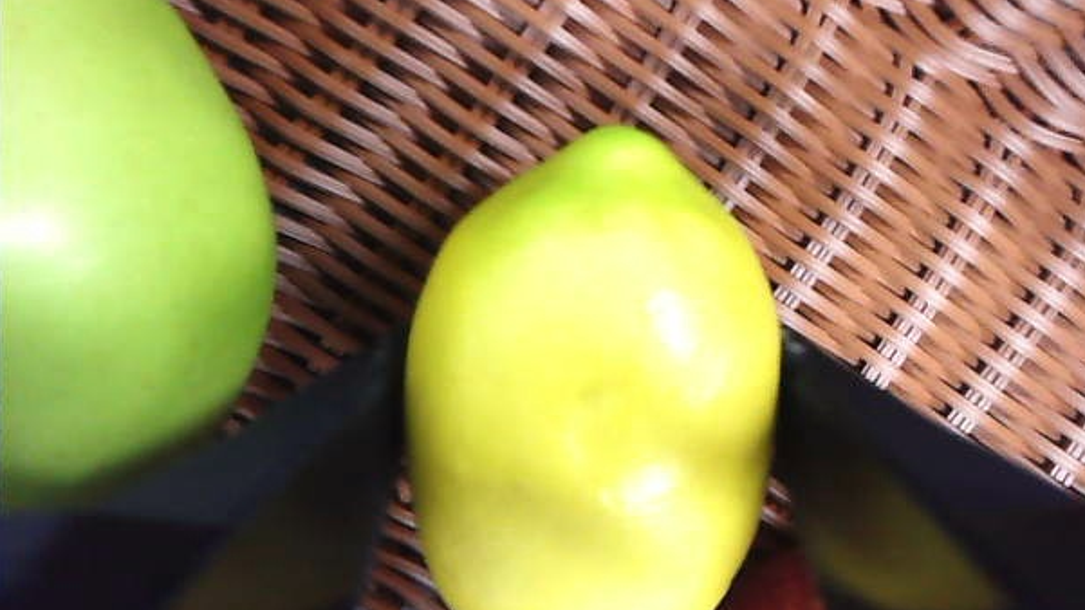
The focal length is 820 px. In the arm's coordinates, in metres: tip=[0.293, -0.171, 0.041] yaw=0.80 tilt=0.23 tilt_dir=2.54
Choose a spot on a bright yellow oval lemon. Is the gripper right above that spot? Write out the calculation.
Bright yellow oval lemon: at (591, 376)
Going straight down, the gripper lands at: (587, 351)
Gap right in the picture ≈ 0.002 m
Gap up in the picture ≈ 0.008 m, ignoring height (the point only appears below the landing spot because of the viewpoint)
Picture right, in the arm's axes = (cos(yaw), sin(yaw)) = (cos(0.80), sin(0.80)) = (0.697, 0.717)
Picture up, in the arm's axes = (-sin(yaw), cos(yaw)) = (-0.717, 0.697)
Move = gap right · picture right + gap up · picture up = 0.002 · (0.697, 0.717) + 0.008 · (-0.717, 0.697) = (-0.004, 0.007) m
Goal = tip + move = (0.293, -0.171) + (-0.004, 0.007) = (0.289, -0.164) m
Length of the move = √((-0.004)² + 0.007²) = 0.008 m
Lined up (within 0.02 m)? 0.008 < 0.02, so yes
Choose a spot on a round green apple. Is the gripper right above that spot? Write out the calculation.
Round green apple: at (116, 201)
Going straight down, the gripper lands at: (587, 351)
Gap right in the picture ≈ -0.053 m
Gap up in the picture ≈ 0.030 m
Picture right, in the arm's axes = (cos(yaw), sin(yaw)) = (cos(0.80), sin(0.80)) = (0.697, 0.717)
Picture up, in the arm's axes = (-sin(yaw), cos(yaw)) = (-0.717, 0.697)
Move = gap right · picture right + gap up · picture up = -0.053 · (0.697, 0.717) + 0.030 · (-0.717, 0.697) = (-0.058, -0.017) m
Goal = tip + move = (0.293, -0.171) + (-0.058, -0.017) = (0.235, -0.188) m
Length of the move = √((-0.058)² + (-0.017)²) = 0.060 m
Lined up (within 0.02 m)? 0.060 ≥ 0.02, so no
